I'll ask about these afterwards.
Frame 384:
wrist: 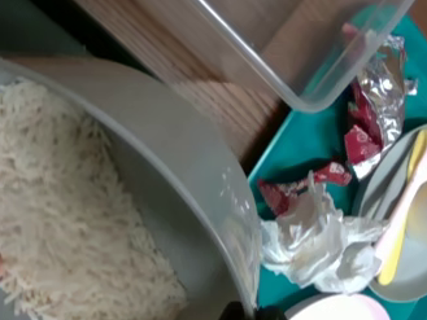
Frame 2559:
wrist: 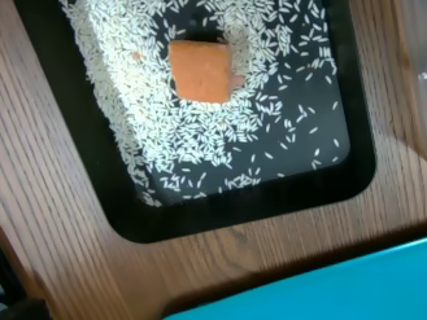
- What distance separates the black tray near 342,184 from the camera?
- ~28.9 centimetres.
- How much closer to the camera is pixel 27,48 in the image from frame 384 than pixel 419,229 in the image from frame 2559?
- 5.8 centimetres.
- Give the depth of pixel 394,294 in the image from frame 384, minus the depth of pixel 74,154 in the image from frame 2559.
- 7.8 centimetres.
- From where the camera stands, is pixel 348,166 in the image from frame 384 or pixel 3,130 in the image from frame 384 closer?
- Pixel 3,130 in the image from frame 384.
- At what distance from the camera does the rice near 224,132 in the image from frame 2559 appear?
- ~30.5 centimetres.
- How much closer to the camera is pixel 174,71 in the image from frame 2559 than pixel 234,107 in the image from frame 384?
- 4.6 centimetres.
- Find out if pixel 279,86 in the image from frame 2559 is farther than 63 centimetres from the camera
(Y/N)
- N.
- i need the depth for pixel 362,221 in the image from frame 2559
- ~31.8 centimetres.
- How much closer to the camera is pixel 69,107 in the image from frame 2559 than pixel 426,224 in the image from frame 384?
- 10.3 centimetres.
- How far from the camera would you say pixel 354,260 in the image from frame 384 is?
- ~33.8 centimetres.
